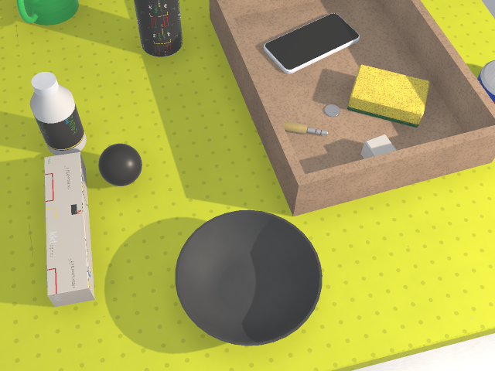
Of the box located at 67,230 and the sponge located at 389,96, the camera is farther from the sponge.
Relative to the camera, the bottle located at 56,115 sits at a depth of 75 centimetres.
The camera sees the phone located at 311,42 at a depth of 94 centimetres.
